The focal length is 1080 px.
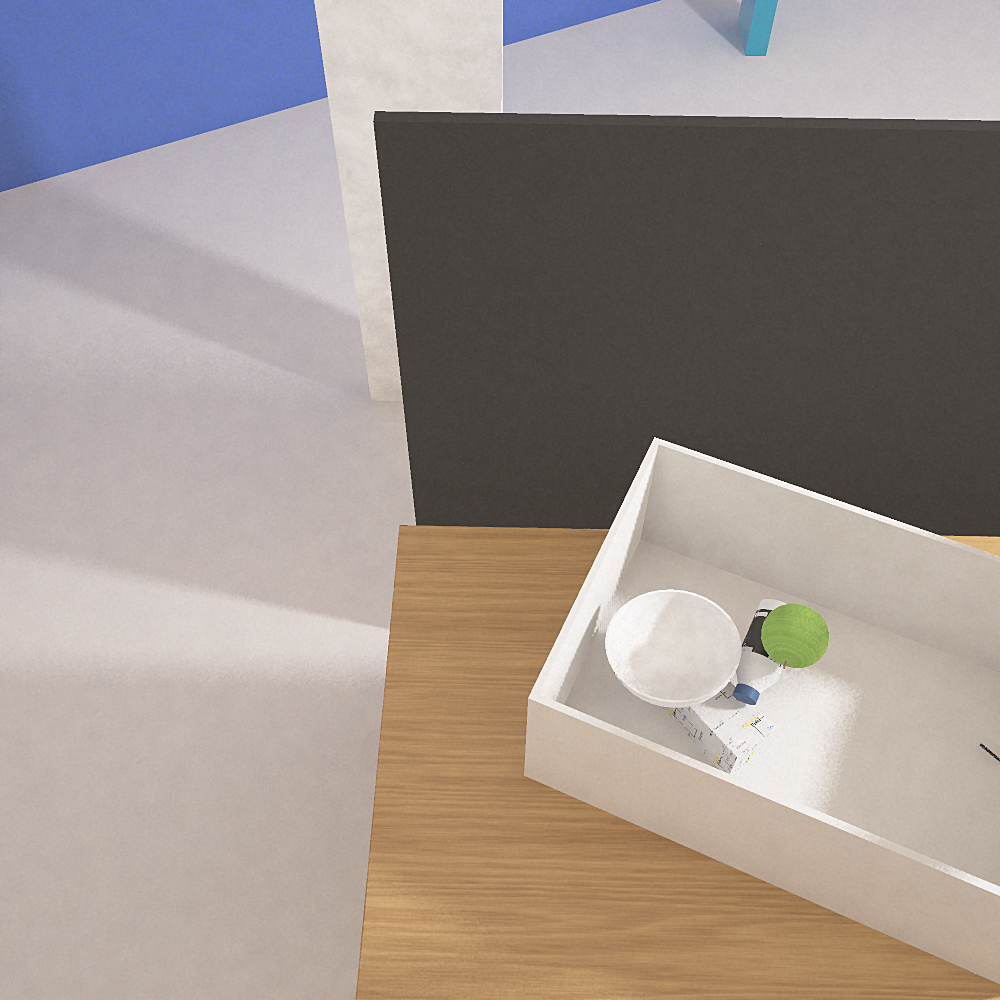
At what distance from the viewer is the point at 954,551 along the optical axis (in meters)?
1.293

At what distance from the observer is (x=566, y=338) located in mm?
1568

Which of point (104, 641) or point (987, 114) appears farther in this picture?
point (987, 114)

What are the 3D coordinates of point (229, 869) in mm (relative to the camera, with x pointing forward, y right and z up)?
(2017, -504, -688)

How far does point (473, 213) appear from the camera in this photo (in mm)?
1389

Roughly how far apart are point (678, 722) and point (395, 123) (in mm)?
815

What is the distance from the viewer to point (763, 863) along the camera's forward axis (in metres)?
1.235

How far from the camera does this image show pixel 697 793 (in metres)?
1.169

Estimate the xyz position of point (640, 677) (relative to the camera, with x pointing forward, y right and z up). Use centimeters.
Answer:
(134.1, 17.4, -22.0)

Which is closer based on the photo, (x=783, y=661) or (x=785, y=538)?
(x=783, y=661)

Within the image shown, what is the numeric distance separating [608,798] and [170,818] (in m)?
1.122

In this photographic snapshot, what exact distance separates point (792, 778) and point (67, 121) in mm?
2775

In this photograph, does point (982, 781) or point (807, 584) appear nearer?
point (982, 781)

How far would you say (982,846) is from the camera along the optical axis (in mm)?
1295

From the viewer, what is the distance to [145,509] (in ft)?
8.196

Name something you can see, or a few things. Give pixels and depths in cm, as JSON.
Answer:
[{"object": "bowl", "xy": [673, 648], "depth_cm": 136.7}]

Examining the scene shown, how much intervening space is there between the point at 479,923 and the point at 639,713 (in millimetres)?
330

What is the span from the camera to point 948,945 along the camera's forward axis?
1188 mm
